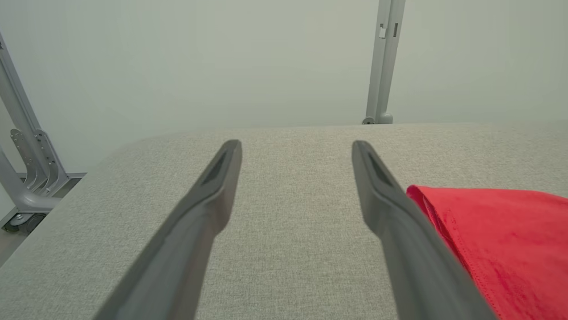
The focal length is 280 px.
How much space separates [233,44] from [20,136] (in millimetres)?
710

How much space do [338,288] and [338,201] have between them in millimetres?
105

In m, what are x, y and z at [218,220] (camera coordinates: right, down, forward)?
(-0.019, 0.018, 0.085)

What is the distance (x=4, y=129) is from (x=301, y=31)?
2.998 ft

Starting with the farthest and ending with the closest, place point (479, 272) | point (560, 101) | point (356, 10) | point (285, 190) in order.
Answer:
point (560, 101)
point (356, 10)
point (285, 190)
point (479, 272)

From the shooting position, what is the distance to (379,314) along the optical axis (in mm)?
235

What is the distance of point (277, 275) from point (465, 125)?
45.3 centimetres

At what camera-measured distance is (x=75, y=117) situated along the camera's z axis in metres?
0.803

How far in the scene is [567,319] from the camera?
0.180 meters

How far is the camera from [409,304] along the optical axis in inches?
2.50

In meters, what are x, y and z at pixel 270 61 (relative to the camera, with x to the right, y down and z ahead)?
(-0.035, -0.265, 0.732)

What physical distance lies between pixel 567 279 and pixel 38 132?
1.152 m

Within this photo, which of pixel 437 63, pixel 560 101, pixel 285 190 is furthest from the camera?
pixel 560 101

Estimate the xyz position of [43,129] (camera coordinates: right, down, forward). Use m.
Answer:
(-0.727, -0.092, 0.823)

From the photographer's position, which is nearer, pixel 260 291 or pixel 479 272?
pixel 479 272

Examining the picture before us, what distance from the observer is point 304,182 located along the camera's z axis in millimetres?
364

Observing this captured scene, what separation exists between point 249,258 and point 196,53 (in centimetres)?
60.8

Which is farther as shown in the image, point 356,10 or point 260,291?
point 356,10

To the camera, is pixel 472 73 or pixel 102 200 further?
pixel 472 73

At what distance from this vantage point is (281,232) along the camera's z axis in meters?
0.300

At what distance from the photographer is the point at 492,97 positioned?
2.662 feet

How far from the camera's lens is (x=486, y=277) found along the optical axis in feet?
0.700

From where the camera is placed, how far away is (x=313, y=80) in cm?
76.3
